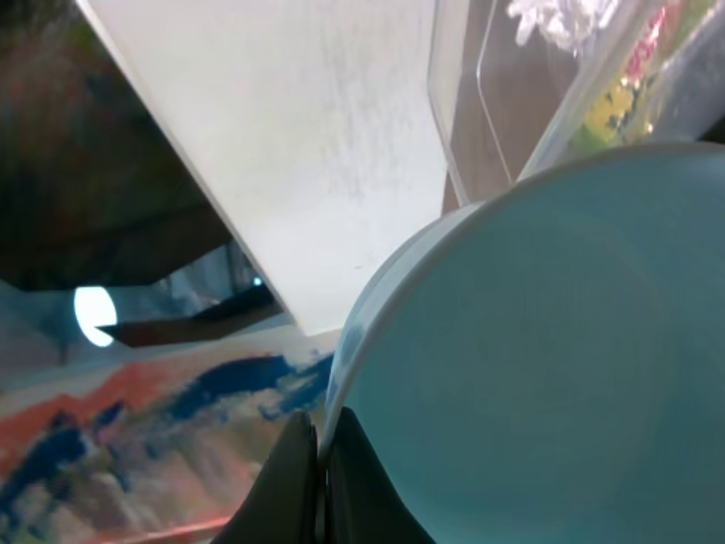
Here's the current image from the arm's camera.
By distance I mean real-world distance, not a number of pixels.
A straight line from the spot at 139,419 to the spot at 177,396 would be 12 cm long.
In camera coordinates, the spot at 139,419 has a depth of 133 cm.
In terms of distance to the camera, between the spot at 277,407 and the spot at 126,166 the larger belongs to the spot at 277,407.
Looking at the spot at 475,177 and the spot at 239,417, the camera sits closer to the spot at 475,177.
In this image, the depth of the spot at 547,458 is roughly 14 cm.
